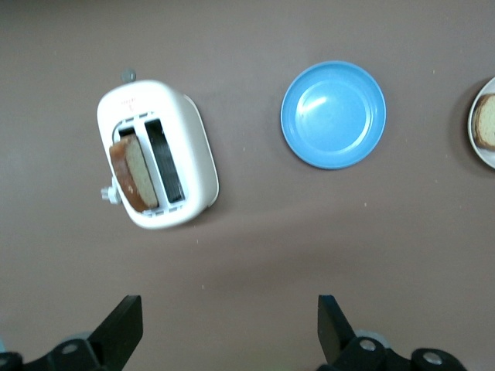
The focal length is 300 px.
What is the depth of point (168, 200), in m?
0.460
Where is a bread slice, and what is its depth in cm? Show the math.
Pixel: (126, 154)
Opposite edges: (121, 140), (144, 210)
Span in the image = sqrt((144 - 121)^2 + (210 - 140)^2) = 74 px
Actual span: about 9.8 cm
Depth = focal length * actual span / span in the image = 300 * 9.8 / 74 = 39.7 cm
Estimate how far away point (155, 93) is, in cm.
43.6
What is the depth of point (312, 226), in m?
0.616
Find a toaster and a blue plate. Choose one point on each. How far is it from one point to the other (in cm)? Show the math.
Toaster: at (147, 110), depth: about 43.9 cm
Blue plate: at (334, 111), depth: about 57.9 cm
Offset in the image plane: about 31.6 cm
Depth offset = 57.9 - 43.9 = 14.0 cm
Total distance = sqrt(offset in the image plane^2 + depth offset^2) = sqrt(31.6^2 + 14.0^2) = 34.6 cm
